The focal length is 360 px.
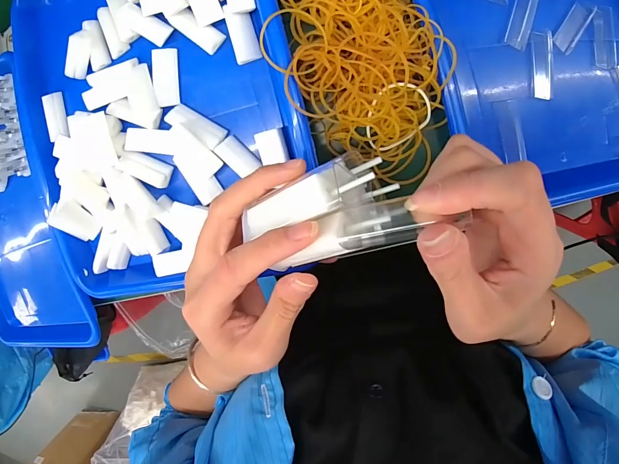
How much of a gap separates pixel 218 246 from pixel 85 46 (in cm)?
20.9

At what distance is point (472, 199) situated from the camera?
0.381ft

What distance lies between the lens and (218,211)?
174 mm

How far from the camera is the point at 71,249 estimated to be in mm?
283

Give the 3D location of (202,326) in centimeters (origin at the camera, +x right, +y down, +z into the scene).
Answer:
(-5.5, 4.9, 17.8)

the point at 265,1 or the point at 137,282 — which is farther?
the point at 137,282

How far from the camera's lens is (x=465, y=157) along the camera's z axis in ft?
0.429

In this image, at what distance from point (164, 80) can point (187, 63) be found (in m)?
0.022

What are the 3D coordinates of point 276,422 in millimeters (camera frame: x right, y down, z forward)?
(-18, 110, 188)

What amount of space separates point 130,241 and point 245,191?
0.159 m

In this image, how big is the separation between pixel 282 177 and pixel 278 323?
0.239 feet

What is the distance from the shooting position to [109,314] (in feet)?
2.209

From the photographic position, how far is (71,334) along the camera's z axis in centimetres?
32.1

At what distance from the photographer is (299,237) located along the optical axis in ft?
0.479

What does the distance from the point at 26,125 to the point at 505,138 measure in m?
0.408

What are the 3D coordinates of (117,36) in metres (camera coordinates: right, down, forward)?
(-0.148, -0.155, 0.223)

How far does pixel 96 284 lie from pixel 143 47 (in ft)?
0.705

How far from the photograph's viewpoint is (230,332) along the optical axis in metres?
0.190

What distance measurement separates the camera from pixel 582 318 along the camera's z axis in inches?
10.85
